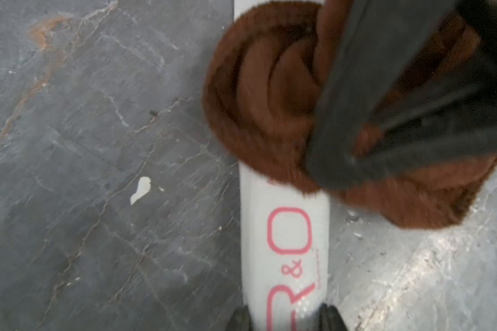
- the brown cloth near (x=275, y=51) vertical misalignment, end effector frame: 6.8 centimeters up
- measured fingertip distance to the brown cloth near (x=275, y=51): 8.7 centimeters
